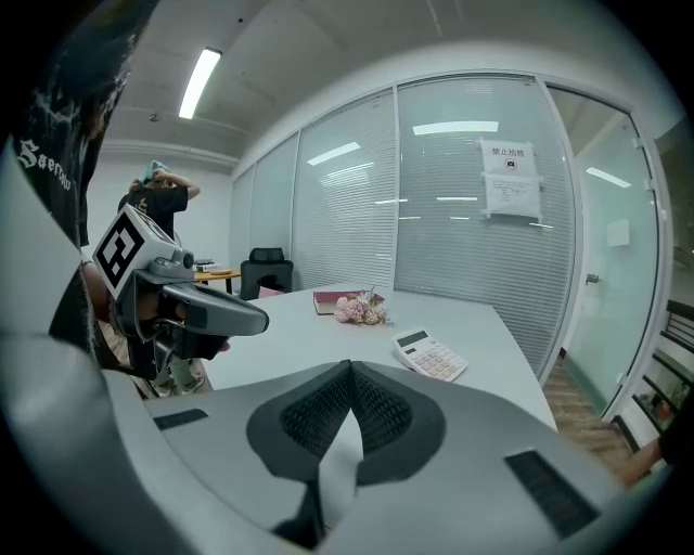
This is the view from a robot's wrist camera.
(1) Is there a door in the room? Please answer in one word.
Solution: Yes
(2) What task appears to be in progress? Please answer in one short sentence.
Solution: Hand-held grippers appear to be in use for handling items at a table.
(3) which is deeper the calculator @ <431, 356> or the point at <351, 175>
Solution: The point at <351, 175>.
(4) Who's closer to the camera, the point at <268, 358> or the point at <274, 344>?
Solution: The point at <268, 358>.
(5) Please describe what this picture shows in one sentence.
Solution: A wide-angle view from a gripper shows an office with a white table holding a calculator, pink flowers and a reddish book-like item, with frosted glass partitions behind it and people standing nearby.
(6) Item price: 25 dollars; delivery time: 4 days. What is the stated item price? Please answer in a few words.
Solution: 25 dollars
